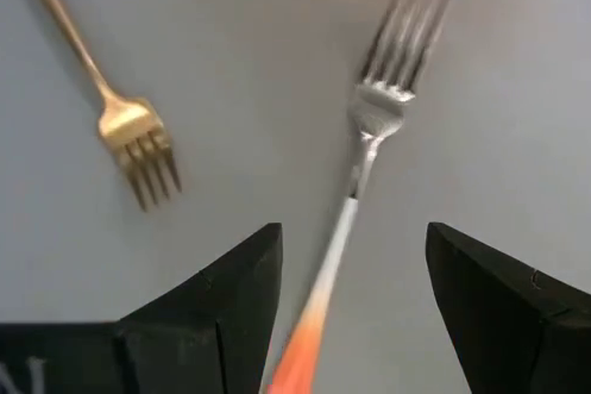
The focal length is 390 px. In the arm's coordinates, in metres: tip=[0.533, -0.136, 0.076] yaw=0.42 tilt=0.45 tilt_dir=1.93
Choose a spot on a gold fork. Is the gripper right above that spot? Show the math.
Gold fork: pixel (127, 120)
Going straight down, the gripper lands at: (345, 228)
Error right in the picture ~ -0.096 m
Error up in the picture ~ 0.046 m
Picture right, in the arm's axes = (cos(yaw), sin(yaw)) = (cos(0.42), sin(0.42)) = (0.913, 0.408)
Picture up, in the arm's axes = (-sin(yaw), cos(yaw)) = (-0.408, 0.913)
Move = error right * picture right + error up * picture up = -0.096 * (0.913, 0.408) + 0.046 * (-0.408, 0.913) = (-0.106, 0.003) m
Target = tip + move = (0.533, -0.136) + (-0.106, 0.003) = (0.427, -0.133) m
Distance to move = sqrt((-0.106)**2 + 0.003**2) = 0.106 m
Lined up (within 0.02 m)? 0.106 >= 0.02, so no
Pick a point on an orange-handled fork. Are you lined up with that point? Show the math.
Orange-handled fork: pixel (358, 169)
Going straight down, the gripper lands at: (345, 228)
Error right in the picture ~ 0.005 m
Error up in the picture ~ 0.026 m
Picture right, in the arm's axes = (cos(yaw), sin(yaw)) = (cos(0.42), sin(0.42)) = (0.913, 0.408)
Picture up, in the arm's axes = (-sin(yaw), cos(yaw)) = (-0.408, 0.913)
Move = error right * picture right + error up * picture up = 0.005 * (0.913, 0.408) + 0.026 * (-0.408, 0.913) = (-0.006, 0.026) m
Target = tip + move = (0.533, -0.136) + (-0.006, 0.026) = (0.527, -0.110) m
Distance to move = sqrt((-0.006)**2 + 0.026**2) = 0.027 m
Lined up (within 0.02 m)? 0.027 >= 0.02, so no
